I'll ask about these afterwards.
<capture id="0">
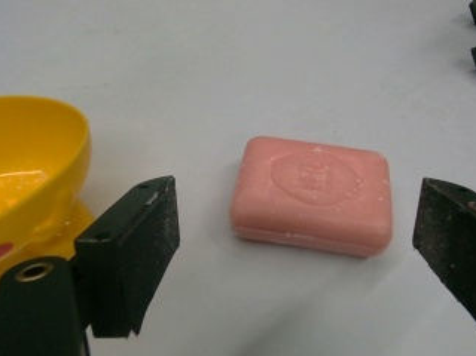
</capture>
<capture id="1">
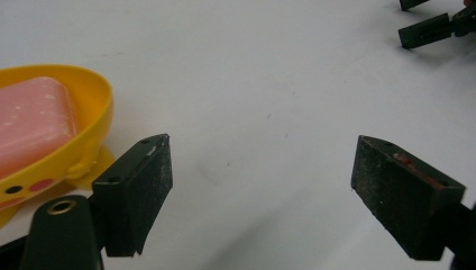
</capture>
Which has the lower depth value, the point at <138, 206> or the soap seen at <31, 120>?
point at <138, 206>
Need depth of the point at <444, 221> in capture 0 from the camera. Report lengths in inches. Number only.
3
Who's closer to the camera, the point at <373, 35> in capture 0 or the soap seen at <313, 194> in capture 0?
soap seen at <313, 194> in capture 0
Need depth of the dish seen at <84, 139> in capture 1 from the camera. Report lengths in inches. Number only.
5
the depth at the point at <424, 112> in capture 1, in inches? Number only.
8
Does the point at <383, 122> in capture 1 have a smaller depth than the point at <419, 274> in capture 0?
No.
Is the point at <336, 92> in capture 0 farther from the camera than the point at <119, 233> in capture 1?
Yes.
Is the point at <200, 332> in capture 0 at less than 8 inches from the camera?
Yes.
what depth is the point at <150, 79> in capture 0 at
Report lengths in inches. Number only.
10
